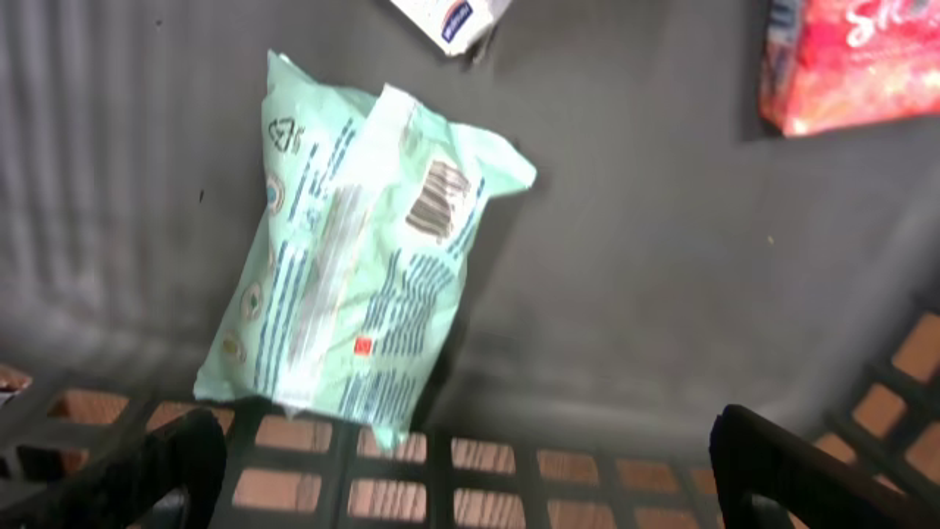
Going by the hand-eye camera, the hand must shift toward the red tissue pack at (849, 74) up.
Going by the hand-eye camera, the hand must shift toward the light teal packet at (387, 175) up.
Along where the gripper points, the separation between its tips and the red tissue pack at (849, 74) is 8.6 cm.
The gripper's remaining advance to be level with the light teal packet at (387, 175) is 5.8 cm.
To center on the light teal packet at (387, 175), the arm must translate left.
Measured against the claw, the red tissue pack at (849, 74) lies right.
